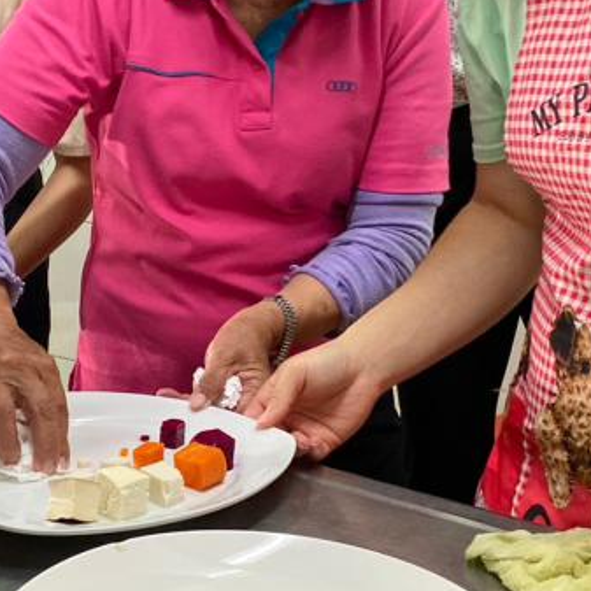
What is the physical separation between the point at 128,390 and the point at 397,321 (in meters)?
0.44

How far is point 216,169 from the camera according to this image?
1.46 meters

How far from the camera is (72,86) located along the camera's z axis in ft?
4.64

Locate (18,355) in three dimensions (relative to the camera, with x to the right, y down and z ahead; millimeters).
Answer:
(-300, 65, 1201)

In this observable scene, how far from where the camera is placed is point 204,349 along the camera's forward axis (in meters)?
1.55

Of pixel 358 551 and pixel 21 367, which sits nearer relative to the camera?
pixel 358 551

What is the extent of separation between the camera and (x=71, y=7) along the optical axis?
142 centimetres

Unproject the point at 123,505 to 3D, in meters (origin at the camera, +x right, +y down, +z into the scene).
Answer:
(-0.16, 0.20, 1.06)

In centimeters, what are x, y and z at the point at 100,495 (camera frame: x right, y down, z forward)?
(-18, 19, 106)

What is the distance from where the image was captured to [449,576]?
1035 mm

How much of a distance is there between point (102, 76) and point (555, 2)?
0.57m

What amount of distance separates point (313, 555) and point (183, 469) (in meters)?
0.19

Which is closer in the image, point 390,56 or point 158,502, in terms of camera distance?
point 158,502

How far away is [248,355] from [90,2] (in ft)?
1.64

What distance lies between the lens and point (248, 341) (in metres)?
1.36

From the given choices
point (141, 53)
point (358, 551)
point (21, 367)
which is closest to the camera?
point (358, 551)

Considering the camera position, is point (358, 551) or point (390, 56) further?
point (390, 56)

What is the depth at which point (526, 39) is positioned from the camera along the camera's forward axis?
128 centimetres

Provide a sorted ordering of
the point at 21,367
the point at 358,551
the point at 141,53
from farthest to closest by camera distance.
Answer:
the point at 141,53
the point at 21,367
the point at 358,551

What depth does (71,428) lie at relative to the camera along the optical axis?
130cm

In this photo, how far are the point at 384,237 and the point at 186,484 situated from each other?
503mm

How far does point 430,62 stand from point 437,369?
3.90 ft

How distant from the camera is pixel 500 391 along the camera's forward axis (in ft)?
8.90
